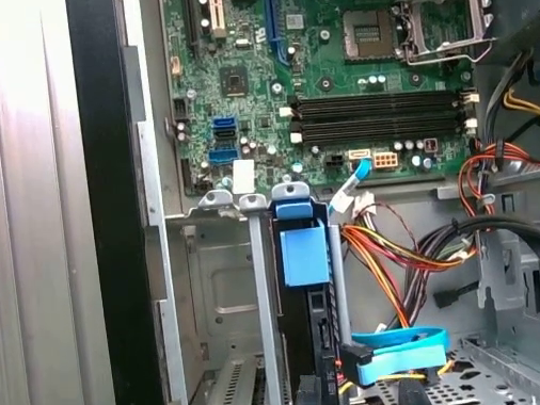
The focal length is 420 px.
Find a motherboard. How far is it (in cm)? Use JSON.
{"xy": [294, 84], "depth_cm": 33.3}
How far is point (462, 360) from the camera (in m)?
0.332
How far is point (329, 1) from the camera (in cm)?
33.6
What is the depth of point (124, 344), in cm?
17.1
